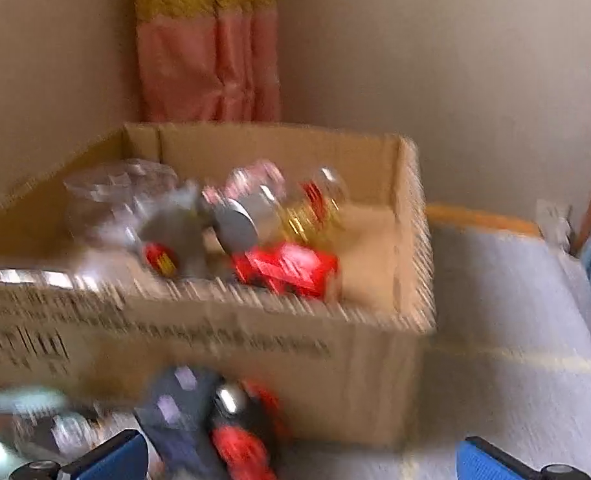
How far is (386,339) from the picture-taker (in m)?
0.165

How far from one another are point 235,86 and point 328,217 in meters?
0.505

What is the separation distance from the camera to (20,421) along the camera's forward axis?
0.556ft

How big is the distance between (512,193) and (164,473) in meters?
1.039

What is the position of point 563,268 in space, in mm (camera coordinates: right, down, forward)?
(228, 16, 366)

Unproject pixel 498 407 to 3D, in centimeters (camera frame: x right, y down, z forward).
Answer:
(10.7, 8.5, 22.5)

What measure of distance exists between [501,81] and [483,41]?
95 millimetres

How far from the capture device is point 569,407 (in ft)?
0.735

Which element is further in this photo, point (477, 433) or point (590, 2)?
point (590, 2)

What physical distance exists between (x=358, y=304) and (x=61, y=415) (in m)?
0.168

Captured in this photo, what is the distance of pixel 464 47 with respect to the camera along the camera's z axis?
918mm

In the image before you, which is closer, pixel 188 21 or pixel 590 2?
pixel 188 21

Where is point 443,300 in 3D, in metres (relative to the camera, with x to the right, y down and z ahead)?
(0.098, 0.038, 0.307)

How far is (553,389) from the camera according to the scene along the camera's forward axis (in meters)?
0.237

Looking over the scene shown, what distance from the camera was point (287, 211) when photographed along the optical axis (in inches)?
11.77

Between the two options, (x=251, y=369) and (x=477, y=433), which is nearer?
(x=251, y=369)

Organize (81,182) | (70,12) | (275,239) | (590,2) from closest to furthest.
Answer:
(275,239), (81,182), (70,12), (590,2)

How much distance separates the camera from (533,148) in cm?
97.5

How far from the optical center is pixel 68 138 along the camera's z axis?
66.5 centimetres

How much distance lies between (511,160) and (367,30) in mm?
423

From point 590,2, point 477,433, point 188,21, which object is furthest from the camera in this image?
point 590,2

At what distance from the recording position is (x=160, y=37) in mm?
715

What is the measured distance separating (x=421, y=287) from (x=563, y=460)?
12.2 centimetres
